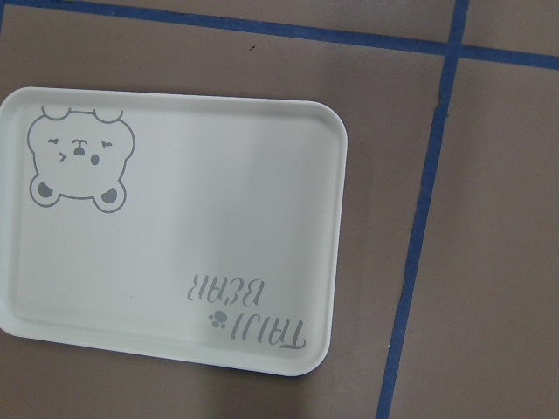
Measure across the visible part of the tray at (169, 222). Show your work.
Real size ≈ 22.3 cm
Edge pixels: (161, 356), (175, 95)
Size in pixels = √((175 − 161)² + (356 − 95)²) = 261 px
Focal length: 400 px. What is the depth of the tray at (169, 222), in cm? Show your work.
Distance from the camera = focal length × real size / size in pixels = 400 × 22.3 / 261 = 34.2 cm
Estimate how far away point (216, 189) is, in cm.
34.3
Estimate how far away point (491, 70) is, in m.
0.312
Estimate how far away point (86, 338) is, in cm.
35.8
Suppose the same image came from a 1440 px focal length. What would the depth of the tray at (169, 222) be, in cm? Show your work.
Distance from the camera = focal length × real size / size in pixels = 1440 × 22.3 / 261 = 123.0 cm
